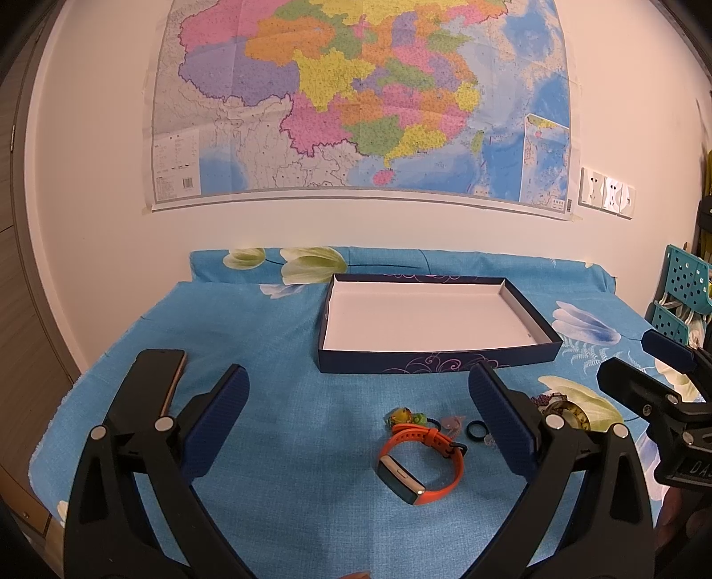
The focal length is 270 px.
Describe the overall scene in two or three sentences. A table covered with a blue floral cloth stands against a pale wall, with an open shallow box, an orange-banded watch and some small trinkets on it. A large colourful map hangs on the wall above, and dark gripper parts reach in from the bottom and right of the picture.
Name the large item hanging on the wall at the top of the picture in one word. Map
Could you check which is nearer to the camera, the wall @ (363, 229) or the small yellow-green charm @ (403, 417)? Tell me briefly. Looks like the small yellow-green charm.
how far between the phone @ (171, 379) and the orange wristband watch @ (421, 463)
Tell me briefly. The distance is about 10.2 inches.
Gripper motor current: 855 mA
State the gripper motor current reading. 855 mA
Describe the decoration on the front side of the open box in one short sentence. It has pale purple swirls on a dark background.
